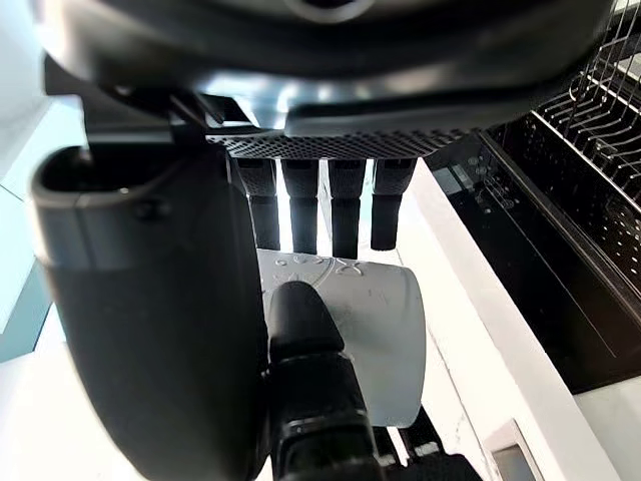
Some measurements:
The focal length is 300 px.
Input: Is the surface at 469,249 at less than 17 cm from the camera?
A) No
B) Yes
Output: A
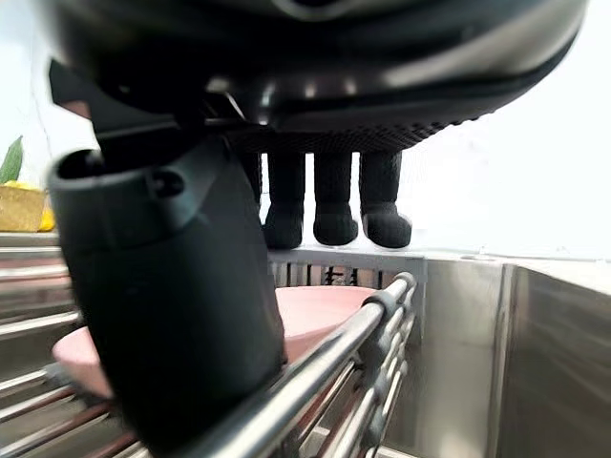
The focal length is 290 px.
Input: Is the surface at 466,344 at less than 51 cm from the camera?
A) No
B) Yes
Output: B
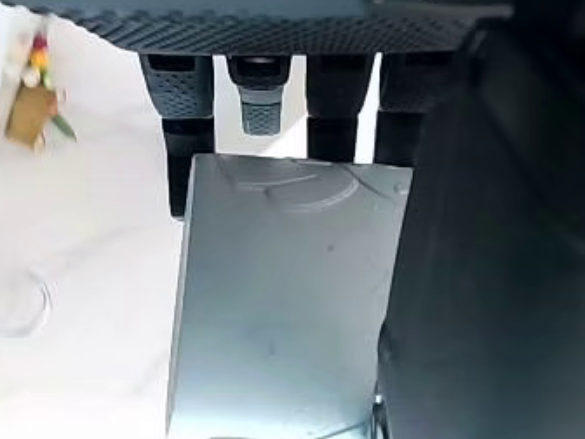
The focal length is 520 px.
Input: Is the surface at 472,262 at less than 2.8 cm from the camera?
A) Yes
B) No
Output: B
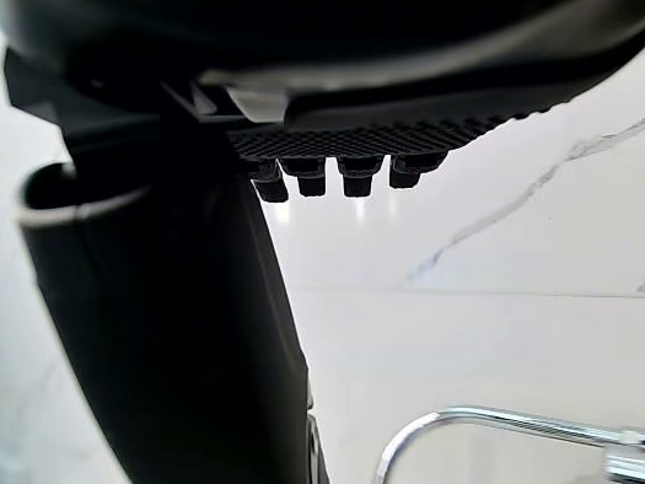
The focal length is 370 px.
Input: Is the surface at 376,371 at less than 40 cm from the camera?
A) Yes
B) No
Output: B
